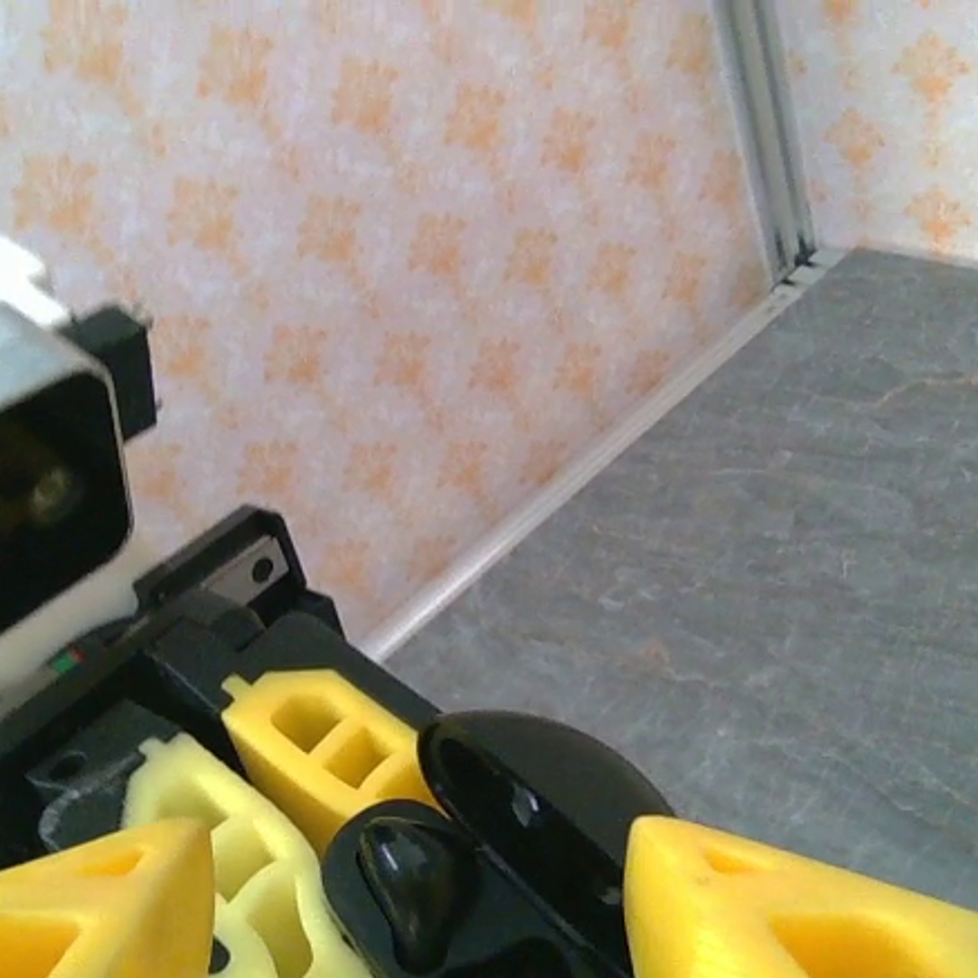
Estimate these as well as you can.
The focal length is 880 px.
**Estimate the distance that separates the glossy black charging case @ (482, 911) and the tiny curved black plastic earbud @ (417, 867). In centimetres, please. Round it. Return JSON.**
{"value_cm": 1}

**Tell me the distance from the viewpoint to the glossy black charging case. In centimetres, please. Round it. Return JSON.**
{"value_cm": 12}

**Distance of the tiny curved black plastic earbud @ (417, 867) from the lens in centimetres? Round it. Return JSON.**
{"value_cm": 11}

